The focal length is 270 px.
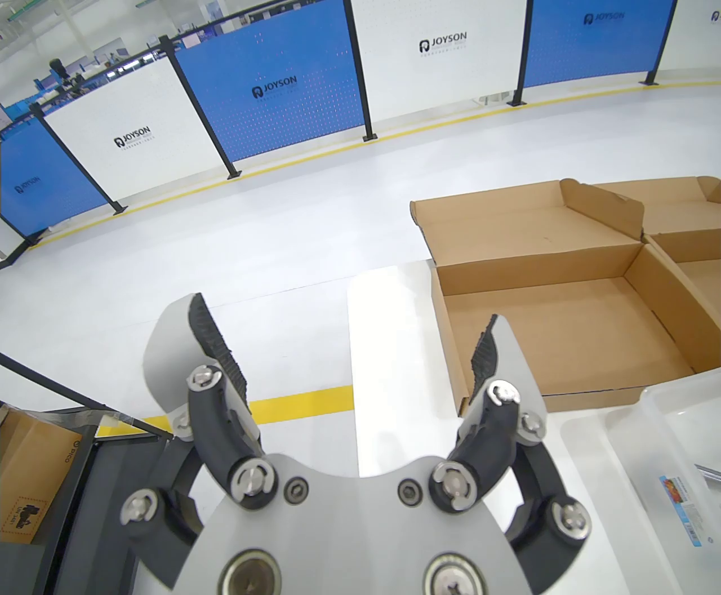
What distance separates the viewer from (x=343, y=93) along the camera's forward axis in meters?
2.419

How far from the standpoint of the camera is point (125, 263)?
210.3cm

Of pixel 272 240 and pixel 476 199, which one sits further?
pixel 272 240

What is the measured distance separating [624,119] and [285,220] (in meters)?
2.804

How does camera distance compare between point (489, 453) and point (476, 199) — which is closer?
point (489, 453)

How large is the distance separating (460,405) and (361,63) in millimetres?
2899

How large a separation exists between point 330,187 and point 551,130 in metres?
1.823

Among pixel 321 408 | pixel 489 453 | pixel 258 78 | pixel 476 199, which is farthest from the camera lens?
pixel 258 78

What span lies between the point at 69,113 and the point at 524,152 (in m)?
3.899

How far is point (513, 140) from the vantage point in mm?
2057

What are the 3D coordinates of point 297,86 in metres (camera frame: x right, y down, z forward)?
(-0.487, -1.994, 2.383)

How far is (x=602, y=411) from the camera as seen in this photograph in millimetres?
307

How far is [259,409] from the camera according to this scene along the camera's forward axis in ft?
3.727

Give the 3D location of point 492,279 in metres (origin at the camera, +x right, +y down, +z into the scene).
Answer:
(0.229, -0.040, 0.433)

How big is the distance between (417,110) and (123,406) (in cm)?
315.8

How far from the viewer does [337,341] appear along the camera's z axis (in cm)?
125.7

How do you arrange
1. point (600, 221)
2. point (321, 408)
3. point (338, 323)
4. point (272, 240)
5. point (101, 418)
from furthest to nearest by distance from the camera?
point (272, 240) → point (338, 323) → point (321, 408) → point (101, 418) → point (600, 221)

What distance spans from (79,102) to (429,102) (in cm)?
318.6

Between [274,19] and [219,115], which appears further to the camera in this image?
[219,115]

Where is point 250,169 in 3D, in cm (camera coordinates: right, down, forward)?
(-109.6, -147.7, 291.0)

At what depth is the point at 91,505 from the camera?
724mm

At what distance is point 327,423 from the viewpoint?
3.413 ft

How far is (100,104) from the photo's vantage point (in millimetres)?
2211
